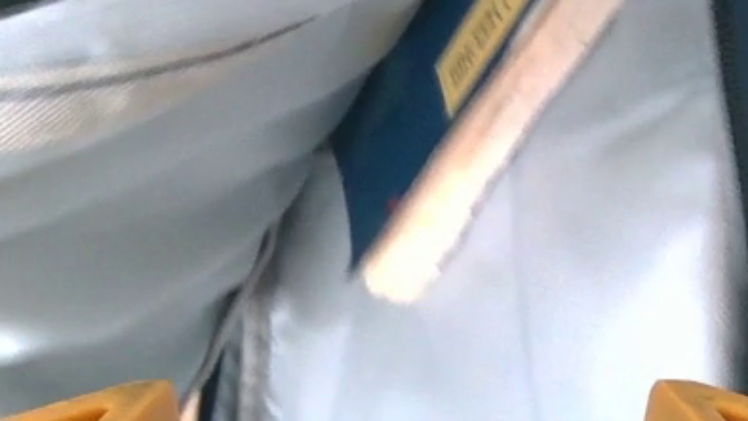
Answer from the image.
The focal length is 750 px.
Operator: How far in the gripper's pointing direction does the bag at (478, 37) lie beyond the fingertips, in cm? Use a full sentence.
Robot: Only counting the approach direction, the bag at (478, 37) is forward of the fingertip plane by 15.9 cm.
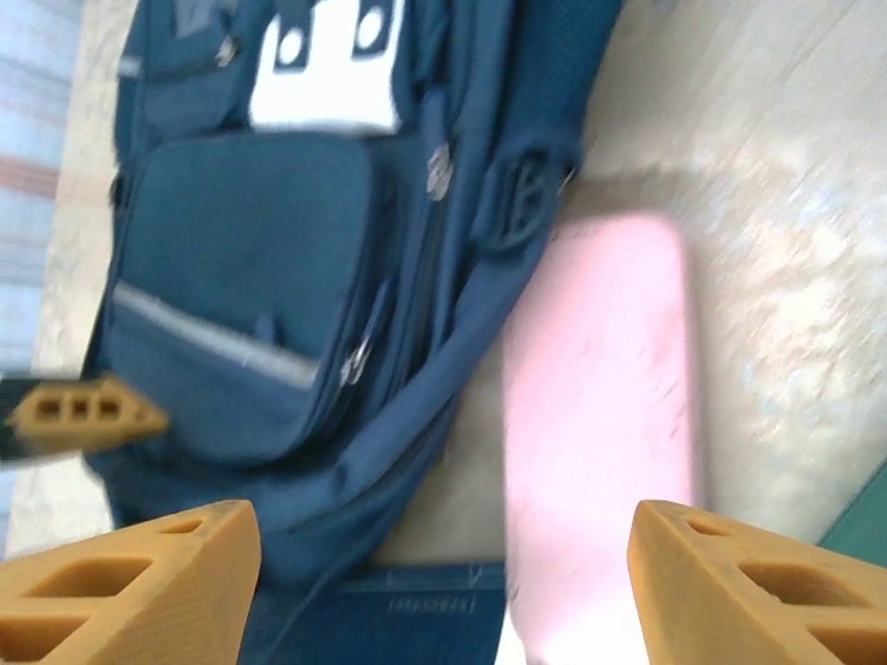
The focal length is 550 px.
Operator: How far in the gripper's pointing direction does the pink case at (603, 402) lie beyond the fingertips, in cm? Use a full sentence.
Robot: Only counting the approach direction, the pink case at (603, 402) is forward of the fingertip plane by 9.0 cm.
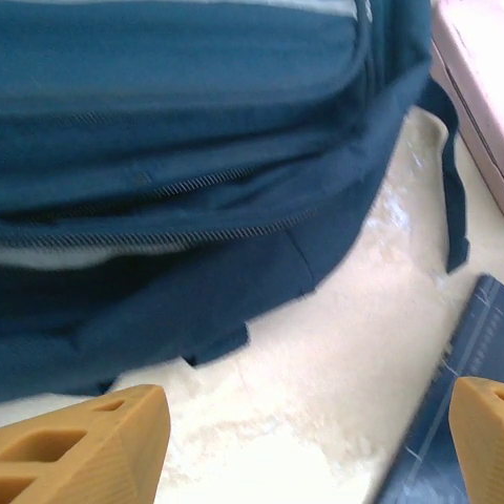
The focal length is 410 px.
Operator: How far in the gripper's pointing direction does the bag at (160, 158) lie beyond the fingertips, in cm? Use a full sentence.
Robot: Only counting the approach direction, the bag at (160, 158) is forward of the fingertip plane by 7.6 cm.
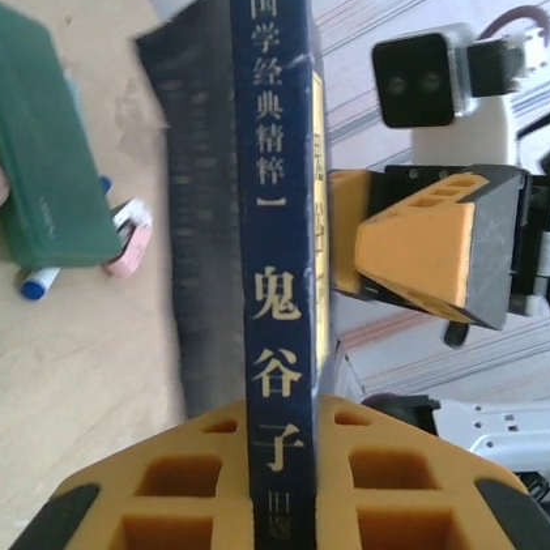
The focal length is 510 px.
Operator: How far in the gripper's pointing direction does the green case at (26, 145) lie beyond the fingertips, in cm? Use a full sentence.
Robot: Only counting the approach direction, the green case at (26, 145) is forward of the fingertip plane by 23.8 cm.
